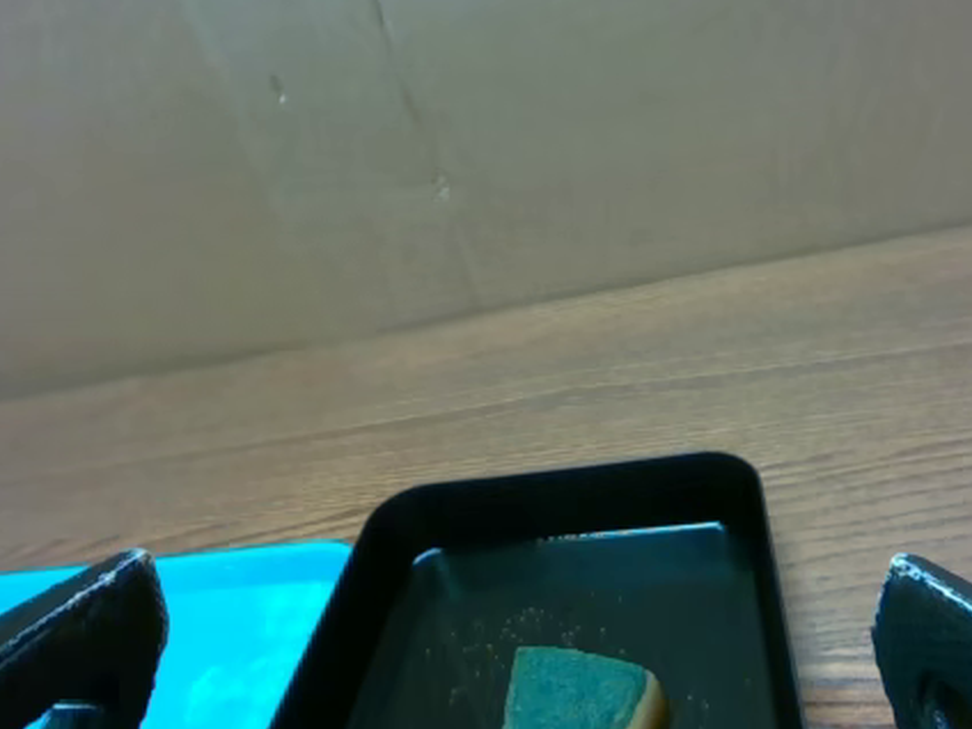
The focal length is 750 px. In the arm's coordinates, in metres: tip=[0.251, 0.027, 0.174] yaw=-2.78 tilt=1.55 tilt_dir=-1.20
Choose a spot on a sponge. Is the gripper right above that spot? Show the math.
Sponge: pixel (581, 693)
Going straight down, the gripper lands: below the picture
Gap right in the picture ≈ -0.019 m
Gap up in the picture ≈ 0.107 m
Picture right, in the arm's axes = (cos(yaw), sin(yaw)) = (cos(-2.78), sin(-2.78)) = (-0.935, -0.354)
Picture up, in the arm's axes = (-sin(yaw), cos(yaw)) = (0.354, -0.935)
Move = gap right · picture right + gap up · picture up = -0.019 · (-0.935, -0.354) + 0.107 · (0.354, -0.935) = (0.056, -0.093) m
Target = tip + move = (0.251, 0.027) + (0.056, -0.093) = (0.307, -0.066) m
Distance to move = √(0.056² + (-0.093)²) = 0.109 m
Lined up (within 0.02 m)? 0.109 ≥ 0.02, so no
